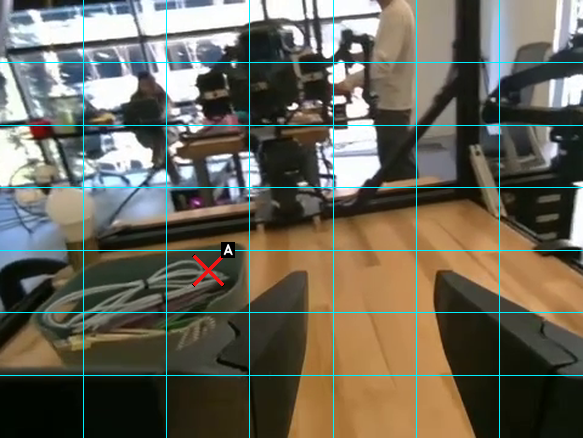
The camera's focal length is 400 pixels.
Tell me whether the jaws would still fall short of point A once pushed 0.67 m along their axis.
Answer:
No
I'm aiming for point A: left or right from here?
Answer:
Left
